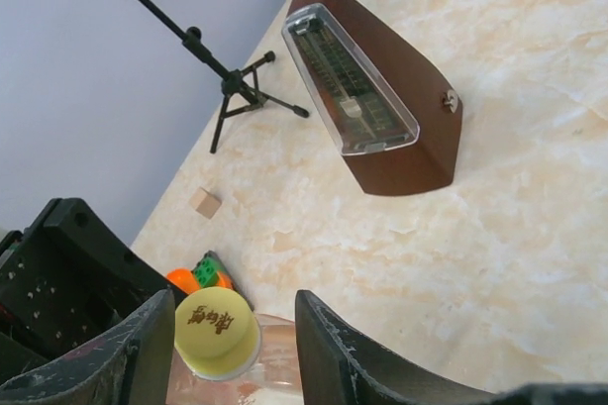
Prompt: Using a heat-style depth colormap where near is light and far is dark, would the brown metronome at pixel x=381, y=93 or the yellow cap at pixel x=219, y=334 be the darker patch? Answer the brown metronome at pixel x=381, y=93 or the yellow cap at pixel x=219, y=334.
Response: the brown metronome

Prompt: In a copy of this image mirrored left-to-right, is the brown metronome at pixel x=381, y=93 to the left or right of the yellow cap at pixel x=219, y=334?
Response: left

Prompt: If a scanner moves across this frame right to left, which of the brown metronome at pixel x=381, y=93 or the yellow cap at pixel x=219, y=334 gets scanned earlier?
Response: the brown metronome

